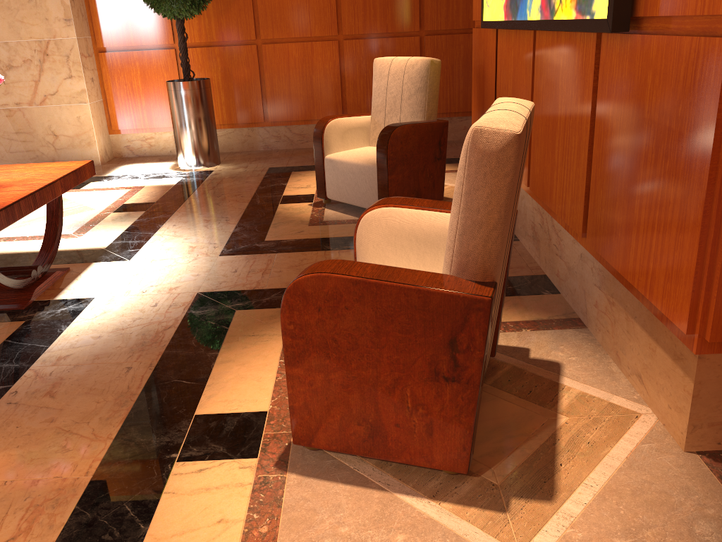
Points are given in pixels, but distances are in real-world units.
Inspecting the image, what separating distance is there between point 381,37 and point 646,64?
4616mm

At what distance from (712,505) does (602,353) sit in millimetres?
776

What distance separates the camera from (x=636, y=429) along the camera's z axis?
1.89 metres

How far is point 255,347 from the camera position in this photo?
2488 millimetres

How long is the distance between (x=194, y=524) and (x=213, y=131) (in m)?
4.62

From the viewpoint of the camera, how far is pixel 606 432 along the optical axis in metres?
1.88

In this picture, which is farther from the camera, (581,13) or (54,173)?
(54,173)

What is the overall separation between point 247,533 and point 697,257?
1335 millimetres

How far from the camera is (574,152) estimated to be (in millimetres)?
2449

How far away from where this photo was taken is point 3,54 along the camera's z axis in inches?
228

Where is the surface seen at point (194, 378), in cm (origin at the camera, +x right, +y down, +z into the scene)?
(-61, 49, 229)

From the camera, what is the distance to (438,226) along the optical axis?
2112 millimetres

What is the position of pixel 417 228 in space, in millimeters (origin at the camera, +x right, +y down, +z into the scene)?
(194, -60, 2135)

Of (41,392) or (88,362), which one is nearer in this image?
(41,392)

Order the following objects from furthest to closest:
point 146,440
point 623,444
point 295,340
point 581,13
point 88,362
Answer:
1. point 88,362
2. point 581,13
3. point 146,440
4. point 623,444
5. point 295,340

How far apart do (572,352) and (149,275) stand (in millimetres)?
2141

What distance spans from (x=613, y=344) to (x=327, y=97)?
4619mm

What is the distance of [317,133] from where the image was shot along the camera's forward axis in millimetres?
4249

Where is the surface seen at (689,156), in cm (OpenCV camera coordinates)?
(84, -23, 160)

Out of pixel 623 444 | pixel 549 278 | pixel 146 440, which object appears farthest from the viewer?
pixel 549 278

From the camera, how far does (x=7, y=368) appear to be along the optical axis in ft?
7.97

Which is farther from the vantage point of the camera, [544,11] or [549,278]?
[549,278]

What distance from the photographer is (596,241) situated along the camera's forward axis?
226 centimetres
